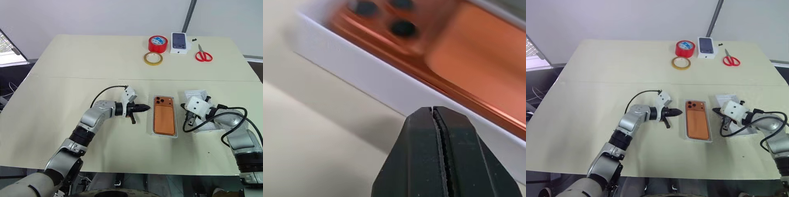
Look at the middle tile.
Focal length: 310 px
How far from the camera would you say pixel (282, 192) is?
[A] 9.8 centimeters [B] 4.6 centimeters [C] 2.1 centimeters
A

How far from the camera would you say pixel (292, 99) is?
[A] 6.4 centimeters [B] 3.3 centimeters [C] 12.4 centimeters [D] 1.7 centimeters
C

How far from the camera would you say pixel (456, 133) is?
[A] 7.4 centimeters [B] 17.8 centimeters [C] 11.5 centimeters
A

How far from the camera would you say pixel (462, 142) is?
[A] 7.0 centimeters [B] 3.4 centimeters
A

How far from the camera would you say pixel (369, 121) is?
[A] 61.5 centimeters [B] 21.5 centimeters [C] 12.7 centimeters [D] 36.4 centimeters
C

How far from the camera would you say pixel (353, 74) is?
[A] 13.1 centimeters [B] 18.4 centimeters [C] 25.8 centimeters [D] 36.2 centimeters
A

